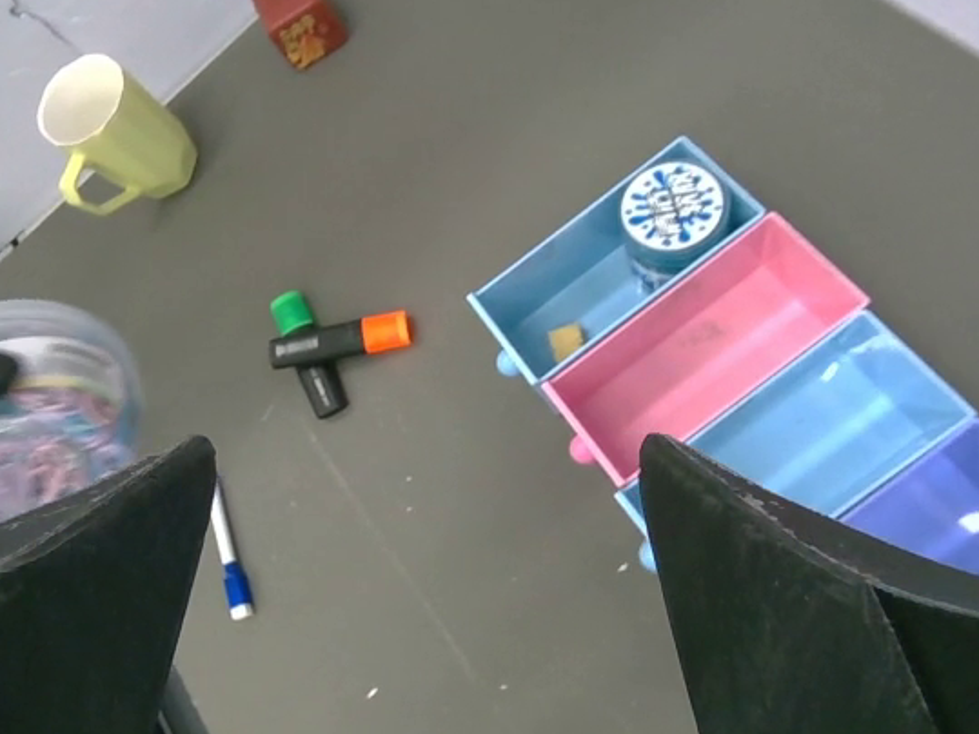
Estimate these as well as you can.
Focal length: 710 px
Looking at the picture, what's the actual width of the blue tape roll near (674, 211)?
6.7 centimeters
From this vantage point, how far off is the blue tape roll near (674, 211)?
42.2 centimeters
